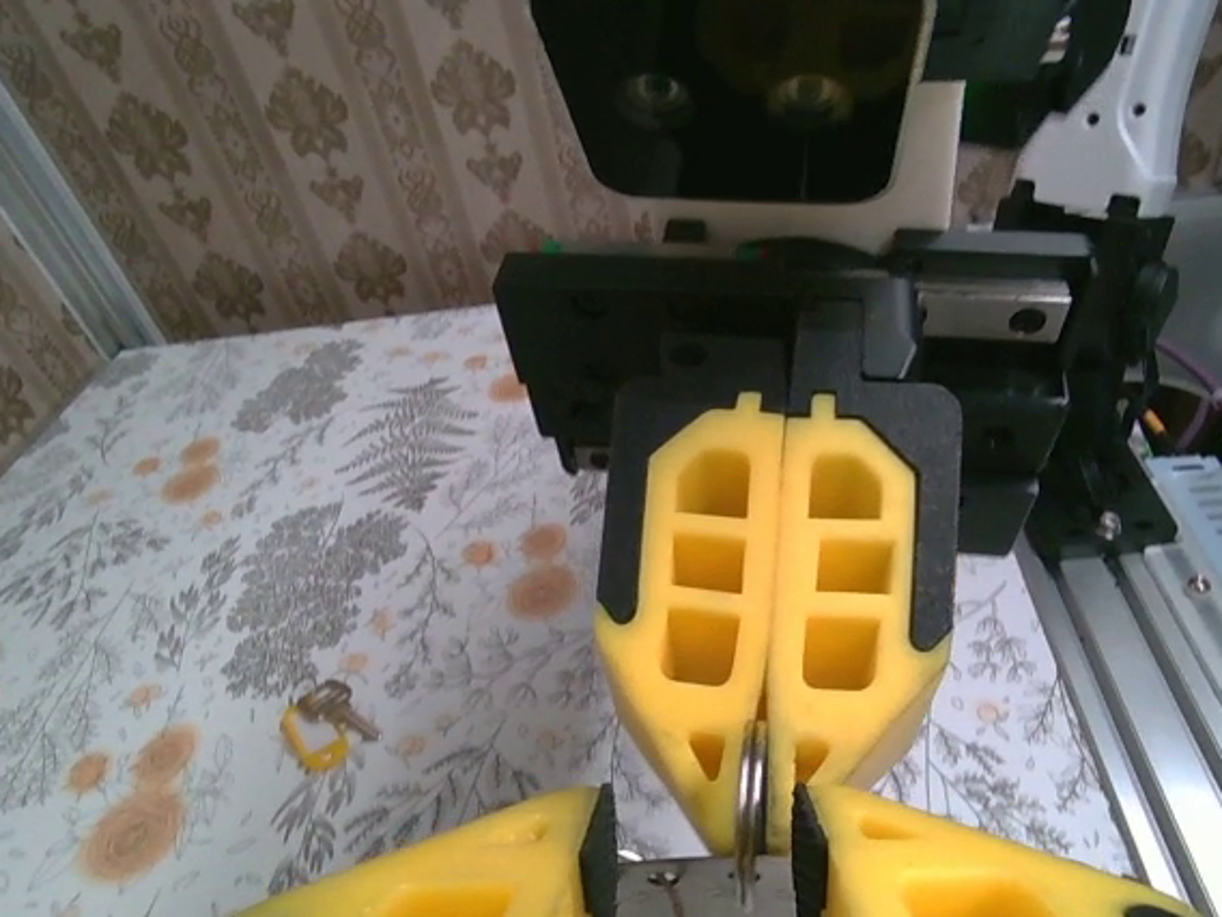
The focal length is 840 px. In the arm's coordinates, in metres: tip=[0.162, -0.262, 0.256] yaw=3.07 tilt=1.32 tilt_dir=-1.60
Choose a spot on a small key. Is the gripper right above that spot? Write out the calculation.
Small key: at (330, 700)
Where the gripper would land: below the picture
Gap right in the picture ≈ -0.227 m
Gap up in the picture ≈ 0.213 m
Picture right, in the arm's axes = (cos(yaw), sin(yaw)) = (cos(3.07), sin(3.07)) = (-0.997, 0.072)
Picture up, in the arm's axes = (-sin(yaw), cos(yaw)) = (-0.072, -0.997)
Move = gap right * picture right + gap up * picture up = -0.227 * (-0.997, 0.072) + 0.213 * (-0.072, -0.997) = (0.211, -0.229) m
Target = tip + move = (0.162, -0.262) + (0.211, -0.229) = (0.373, -0.491) m
Distance to move = sqrt(0.211^2 + (-0.229)^2) = 0.311 m
Lined up (within 0.02 m)? 0.311 >= 0.02, so no
